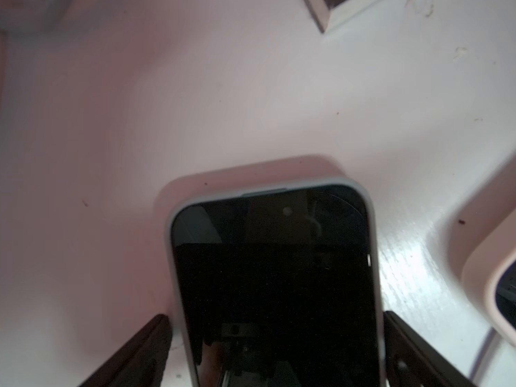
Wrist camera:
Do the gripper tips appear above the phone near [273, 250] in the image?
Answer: No.
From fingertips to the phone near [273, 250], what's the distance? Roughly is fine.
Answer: 3 cm.
